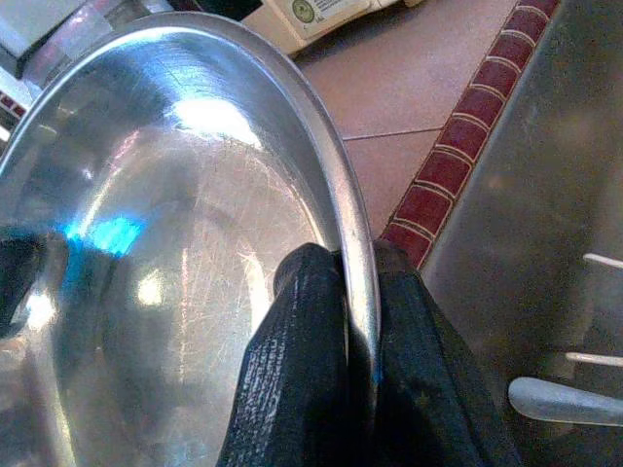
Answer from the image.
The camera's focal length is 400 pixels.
[INFO] the spot at (367, 430) range from camera: 64mm
[INFO] the spot at (354, 265) range from camera: 69mm
[INFO] the spot at (12, 156) range from camera: 151mm
[INFO] the spot at (229, 170) range from camera: 133mm
[INFO] the spot at (335, 299) range from camera: 67mm
